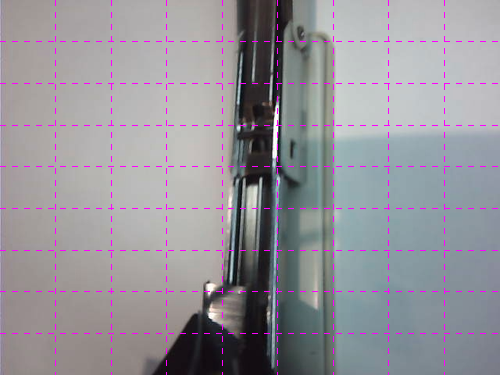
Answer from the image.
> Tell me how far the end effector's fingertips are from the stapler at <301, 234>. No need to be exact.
0.05 m.
